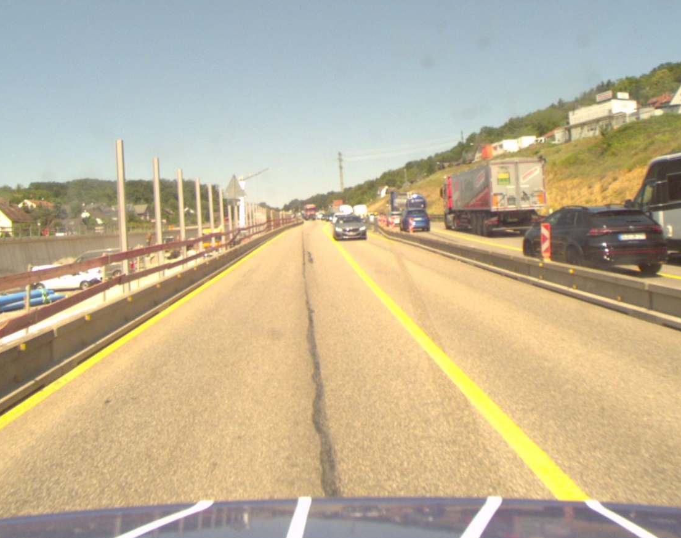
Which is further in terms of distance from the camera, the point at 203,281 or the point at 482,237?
the point at 482,237

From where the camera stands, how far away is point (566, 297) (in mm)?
9717

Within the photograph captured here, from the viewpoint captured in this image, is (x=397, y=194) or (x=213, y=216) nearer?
(x=213, y=216)

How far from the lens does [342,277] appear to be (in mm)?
14241

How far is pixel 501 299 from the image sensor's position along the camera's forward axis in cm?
1039

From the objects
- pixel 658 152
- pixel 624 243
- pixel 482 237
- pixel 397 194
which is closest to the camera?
pixel 624 243

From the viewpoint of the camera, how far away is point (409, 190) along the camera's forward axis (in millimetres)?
61176

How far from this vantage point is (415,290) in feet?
38.5

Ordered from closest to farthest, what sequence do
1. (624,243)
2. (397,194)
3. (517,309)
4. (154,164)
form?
(517,309), (624,243), (154,164), (397,194)

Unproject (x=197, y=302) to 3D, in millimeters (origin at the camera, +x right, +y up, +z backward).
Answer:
(-2878, -644, -11108)

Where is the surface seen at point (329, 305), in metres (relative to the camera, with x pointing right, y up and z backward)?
(-0.24, -0.63, -10.32)

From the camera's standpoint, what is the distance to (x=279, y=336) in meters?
7.74

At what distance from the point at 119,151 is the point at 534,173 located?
18076 mm

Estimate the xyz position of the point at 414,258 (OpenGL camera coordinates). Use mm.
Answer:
(2384, 406, -19077)

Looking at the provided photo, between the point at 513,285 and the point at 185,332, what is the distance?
23.1ft

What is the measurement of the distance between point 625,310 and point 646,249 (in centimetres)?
300

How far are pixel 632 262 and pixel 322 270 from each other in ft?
27.2

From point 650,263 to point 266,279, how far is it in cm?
861

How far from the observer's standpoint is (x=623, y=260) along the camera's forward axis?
10624mm

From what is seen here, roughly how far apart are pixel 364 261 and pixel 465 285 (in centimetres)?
645

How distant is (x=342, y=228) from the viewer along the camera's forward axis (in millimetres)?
32279

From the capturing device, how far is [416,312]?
30.8 ft

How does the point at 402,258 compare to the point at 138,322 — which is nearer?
the point at 138,322
